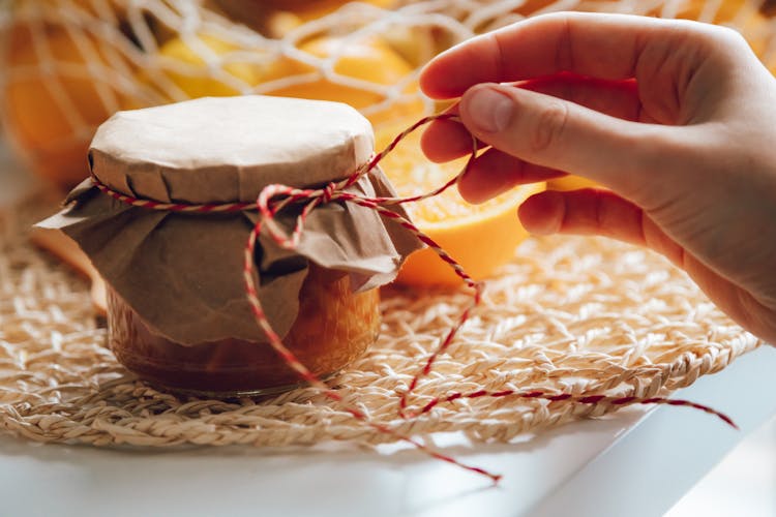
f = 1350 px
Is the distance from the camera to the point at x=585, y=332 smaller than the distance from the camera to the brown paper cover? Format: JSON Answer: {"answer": false}
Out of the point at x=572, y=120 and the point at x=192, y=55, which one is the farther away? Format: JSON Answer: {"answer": "point at x=192, y=55"}
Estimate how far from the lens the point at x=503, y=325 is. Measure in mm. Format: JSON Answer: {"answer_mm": 434}
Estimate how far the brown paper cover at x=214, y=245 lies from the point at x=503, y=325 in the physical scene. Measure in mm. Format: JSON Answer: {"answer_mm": 118}
